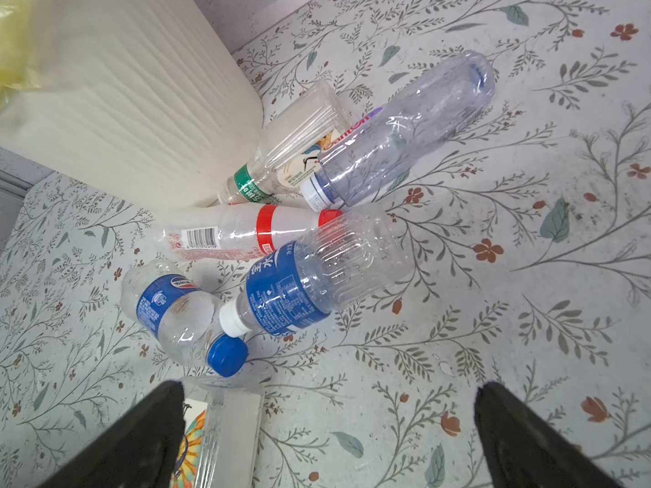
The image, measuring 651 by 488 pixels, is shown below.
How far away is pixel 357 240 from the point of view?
0.216m

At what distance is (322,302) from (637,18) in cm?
33.6

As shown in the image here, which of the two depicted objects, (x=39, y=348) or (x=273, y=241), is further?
(x=39, y=348)

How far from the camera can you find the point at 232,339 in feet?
0.882

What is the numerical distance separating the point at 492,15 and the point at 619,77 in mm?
138

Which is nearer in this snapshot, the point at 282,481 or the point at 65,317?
the point at 282,481

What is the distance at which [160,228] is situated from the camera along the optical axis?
0.321m

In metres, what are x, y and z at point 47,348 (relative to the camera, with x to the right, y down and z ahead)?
(-0.393, 0.137, 0.451)

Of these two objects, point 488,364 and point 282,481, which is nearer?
point 488,364

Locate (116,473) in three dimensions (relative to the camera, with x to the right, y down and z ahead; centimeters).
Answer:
(-4.5, 4.6, 7.0)

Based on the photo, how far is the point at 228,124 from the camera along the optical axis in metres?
0.353

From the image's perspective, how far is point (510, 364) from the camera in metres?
0.201

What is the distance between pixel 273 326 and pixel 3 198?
0.879 metres

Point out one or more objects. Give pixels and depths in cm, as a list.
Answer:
- blue-labelled bottles (281, 295): 22.8 cm

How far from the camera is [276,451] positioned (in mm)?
254

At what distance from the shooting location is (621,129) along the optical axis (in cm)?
21.5

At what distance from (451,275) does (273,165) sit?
186 millimetres

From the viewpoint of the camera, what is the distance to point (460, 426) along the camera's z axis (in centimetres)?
20.4
